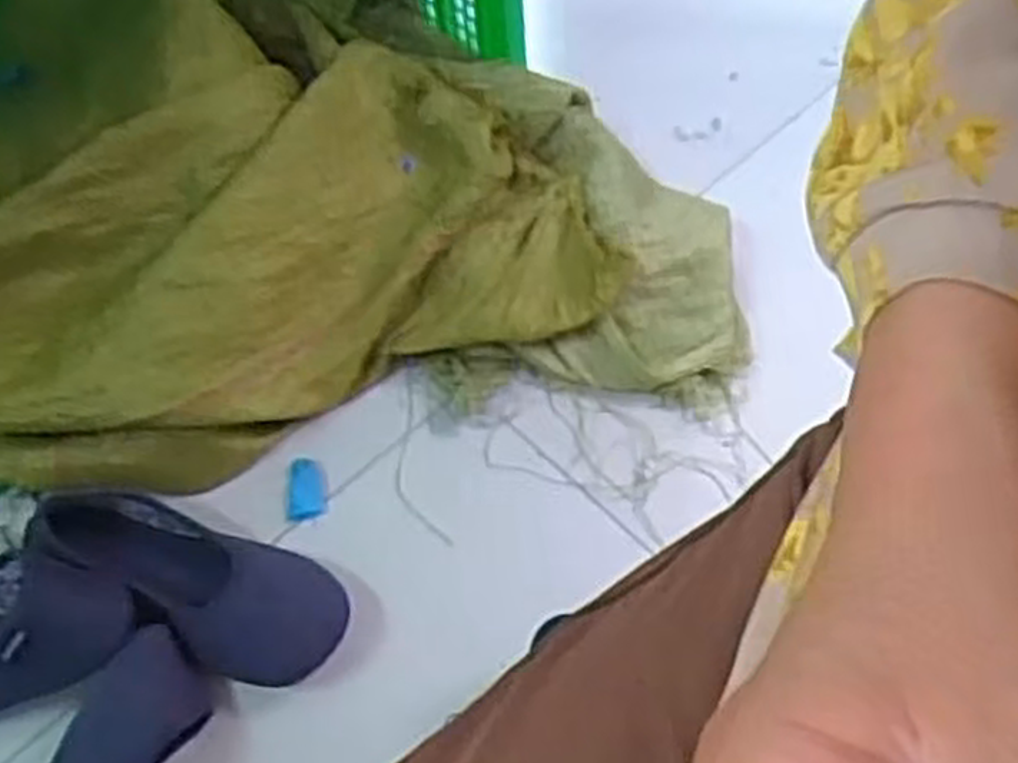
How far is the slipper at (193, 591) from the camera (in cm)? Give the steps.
Opposite edges: (29, 520), (342, 641)
Real size parallel to the image plane ≈ 24.3 cm
Size in pixels = √((342 - 29)² + (641 - 520)²) = 336 px
Focal length ≈ 1140 px
Depth = focal length × real size / size in pixels = 1140 × 24.3 / 336 = 82.4 cm
